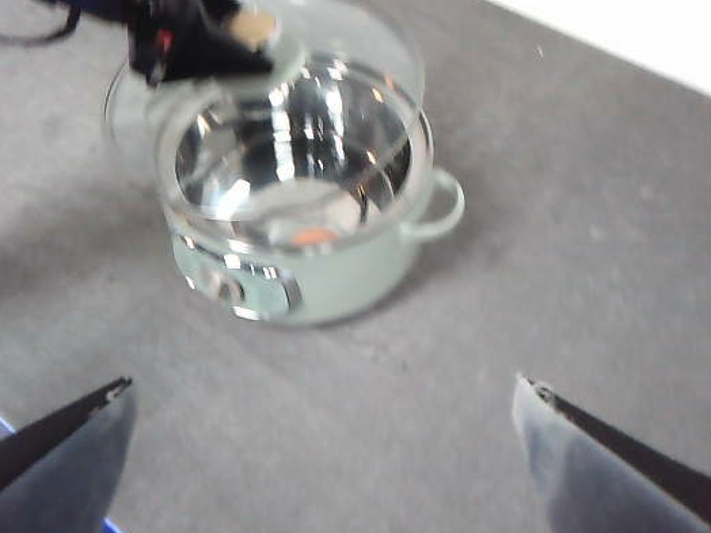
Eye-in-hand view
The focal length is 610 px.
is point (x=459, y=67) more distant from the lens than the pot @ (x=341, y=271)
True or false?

True.

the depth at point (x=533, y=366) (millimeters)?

Around 554 millimeters.

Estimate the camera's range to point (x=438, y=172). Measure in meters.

Around 0.519 meters.

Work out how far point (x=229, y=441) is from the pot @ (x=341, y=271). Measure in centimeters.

Around 17.3 centimeters.

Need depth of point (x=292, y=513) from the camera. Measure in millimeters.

Around 481 millimeters.

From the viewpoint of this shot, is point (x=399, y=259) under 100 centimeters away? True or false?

True.

